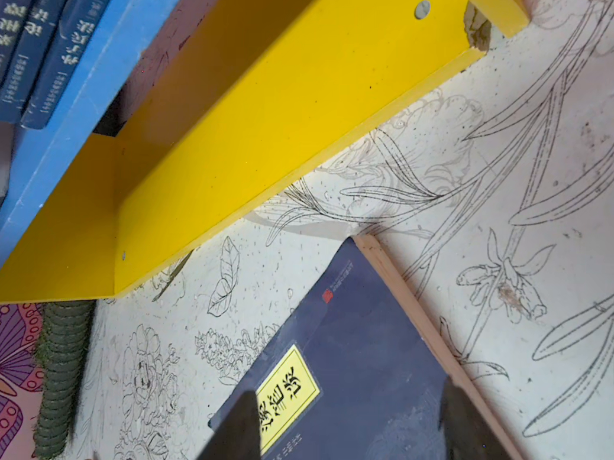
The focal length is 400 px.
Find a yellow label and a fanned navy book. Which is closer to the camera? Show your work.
Yellow label: pixel (286, 394), depth ≈ 24.8 cm
Fanned navy book: pixel (349, 372), depth ≈ 21.7 cm
Depths: 21.7 < 24.8
Closer to the camera: fanned navy book
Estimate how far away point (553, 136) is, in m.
0.17
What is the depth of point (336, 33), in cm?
25.6
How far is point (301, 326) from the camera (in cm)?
24.1
